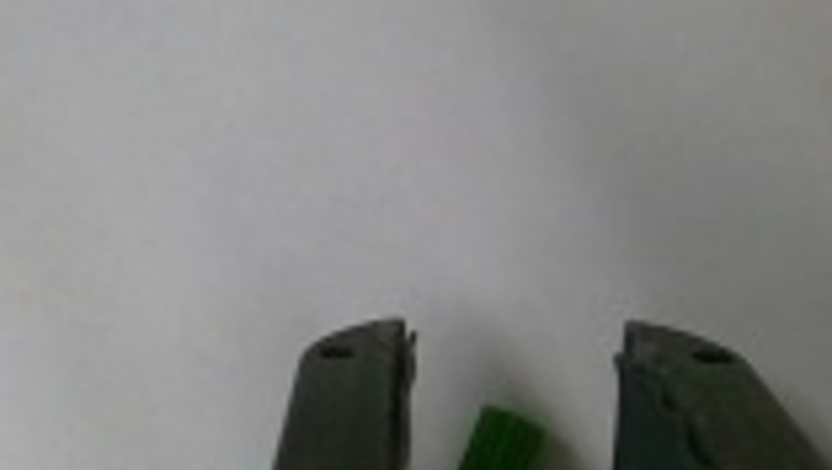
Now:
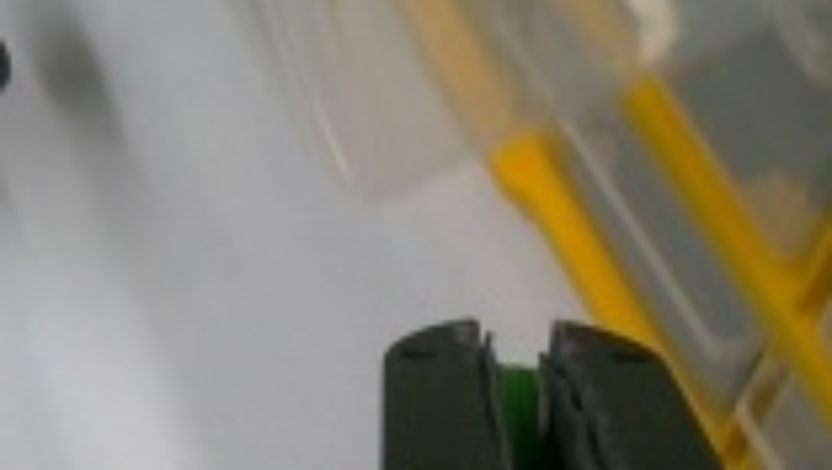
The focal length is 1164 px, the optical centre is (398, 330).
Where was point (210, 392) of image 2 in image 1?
out of view
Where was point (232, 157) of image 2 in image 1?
out of view
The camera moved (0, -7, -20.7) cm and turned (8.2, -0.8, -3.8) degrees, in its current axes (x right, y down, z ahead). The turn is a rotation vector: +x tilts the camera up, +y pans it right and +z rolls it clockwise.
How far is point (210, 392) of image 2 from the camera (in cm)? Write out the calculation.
Same point in image 1: out of view, so can't triangulate
Depth ~ 36.6 cm
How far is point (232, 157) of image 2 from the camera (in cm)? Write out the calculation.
Same point in image 1: out of view, so can't triangulate
Depth ~ 40.3 cm
